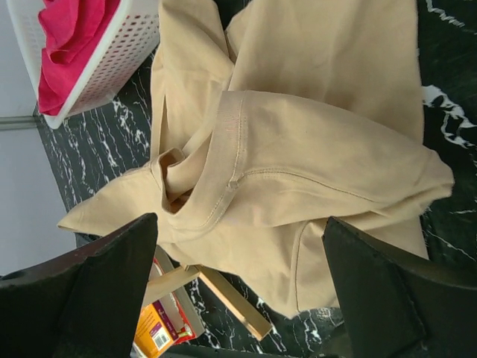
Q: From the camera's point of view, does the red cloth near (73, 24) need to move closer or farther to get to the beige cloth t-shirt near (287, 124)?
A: Closer.
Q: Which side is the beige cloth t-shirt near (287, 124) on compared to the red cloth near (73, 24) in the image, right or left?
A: Right.
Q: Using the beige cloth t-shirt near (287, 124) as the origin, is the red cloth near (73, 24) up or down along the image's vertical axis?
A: Up.
